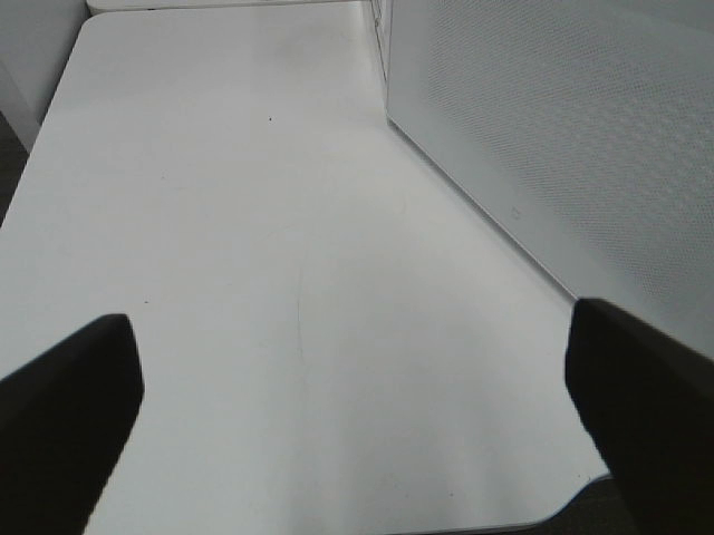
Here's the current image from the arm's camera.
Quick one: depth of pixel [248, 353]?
About 393 millimeters

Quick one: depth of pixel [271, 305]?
About 418 millimeters

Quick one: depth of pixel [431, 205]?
About 479 millimeters

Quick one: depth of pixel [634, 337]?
About 100 millimeters

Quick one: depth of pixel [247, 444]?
About 353 millimeters

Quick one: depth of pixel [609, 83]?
About 304 millimeters

